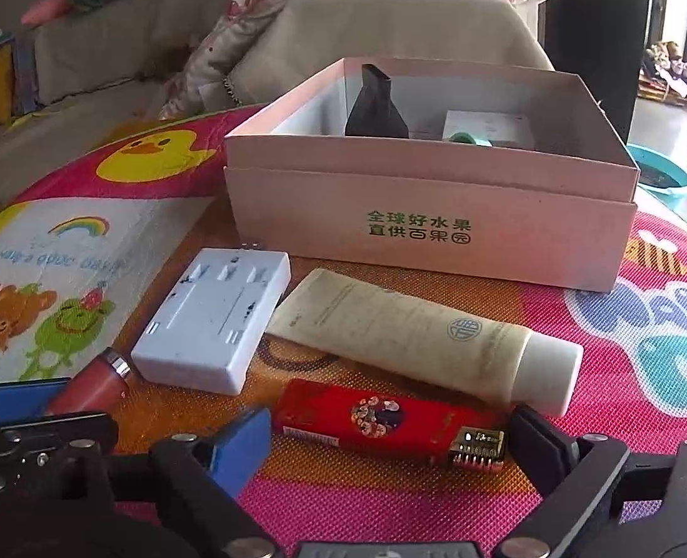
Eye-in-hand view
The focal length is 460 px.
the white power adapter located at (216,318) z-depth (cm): 18.8
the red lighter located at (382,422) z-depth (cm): 15.1
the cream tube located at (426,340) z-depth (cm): 16.5
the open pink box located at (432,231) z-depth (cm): 21.4
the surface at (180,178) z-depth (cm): 35.5
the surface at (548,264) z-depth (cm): 20.5
